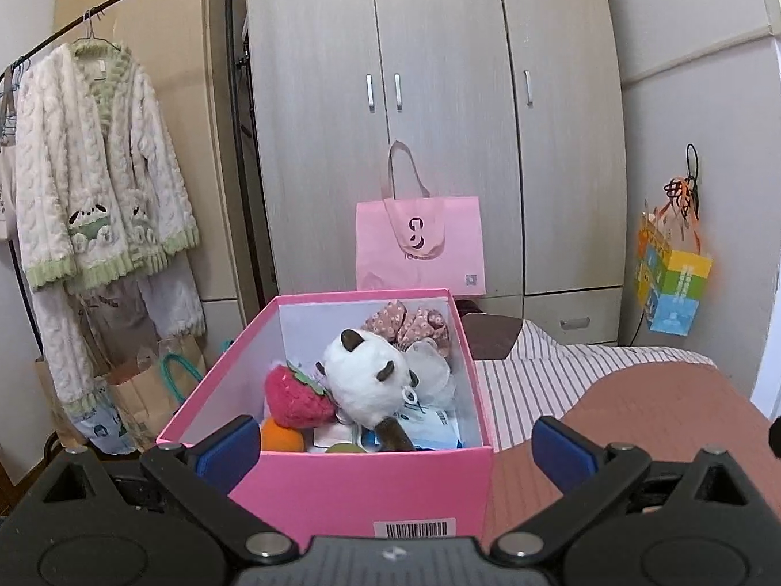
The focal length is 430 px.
**Question:** Would a gripper entering from the left border of the photo reach the fleece robe at [99, 178] sooner than one entering from the right border?
**Answer:** Yes

**Question:** Suppose the wardrobe at [433, 109] and the orange ball at [281, 440] swapped spots. In the image, which side of the orange ball at [281, 440] would the wardrobe at [433, 109] then be on: right or left?
**Answer:** Left

**Question:** If a robot that mixes up left and right were told to grab the one on the left in this view, which of the wardrobe at [433, 109] or the fleece robe at [99, 178] would it grab?
**Answer:** The wardrobe

**Question:** If someone said the wardrobe at [433, 109] is farther from the camera than the red plush strawberry at [295, 399], would they be right or wrong?
**Answer:** Right

**Question:** If the photo were a map with north at the top, would the fleece robe at [99, 178] be south of the red plush strawberry at [295, 399]?
**Answer:** No

